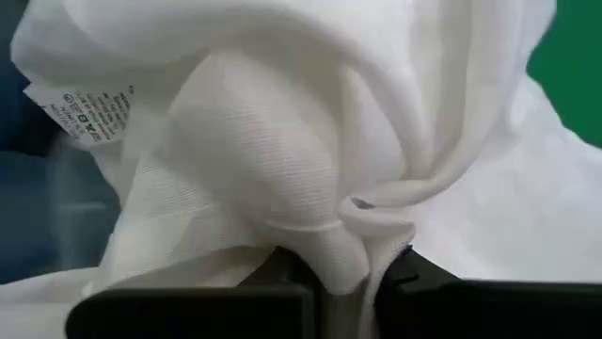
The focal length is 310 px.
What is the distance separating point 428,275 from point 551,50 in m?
0.338

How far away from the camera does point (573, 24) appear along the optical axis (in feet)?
0.932

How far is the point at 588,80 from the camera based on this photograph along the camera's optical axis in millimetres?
280

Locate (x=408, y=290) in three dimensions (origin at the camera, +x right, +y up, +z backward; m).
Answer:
(0.020, -0.022, -0.057)

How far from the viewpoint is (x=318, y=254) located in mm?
71

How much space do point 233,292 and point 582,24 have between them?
0.399 meters

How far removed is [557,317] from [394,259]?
36mm

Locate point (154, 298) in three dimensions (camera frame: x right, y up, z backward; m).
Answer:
(-0.017, -0.015, -0.034)

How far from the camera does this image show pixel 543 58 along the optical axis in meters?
0.287

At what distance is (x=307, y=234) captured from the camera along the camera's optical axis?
0.074m

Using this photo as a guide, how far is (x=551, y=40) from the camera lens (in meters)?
0.287

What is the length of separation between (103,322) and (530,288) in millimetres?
50

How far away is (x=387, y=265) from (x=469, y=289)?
1.17 inches

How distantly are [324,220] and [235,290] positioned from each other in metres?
0.042

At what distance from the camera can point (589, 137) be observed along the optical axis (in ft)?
0.912

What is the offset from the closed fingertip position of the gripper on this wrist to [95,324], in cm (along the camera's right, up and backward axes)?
(-3.5, 0.0, 7.4)

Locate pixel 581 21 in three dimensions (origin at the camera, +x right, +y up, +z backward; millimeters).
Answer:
(264, 141, -283)

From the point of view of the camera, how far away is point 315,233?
0.240ft

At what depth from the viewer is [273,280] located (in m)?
0.060

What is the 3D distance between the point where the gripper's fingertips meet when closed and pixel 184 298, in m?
0.079
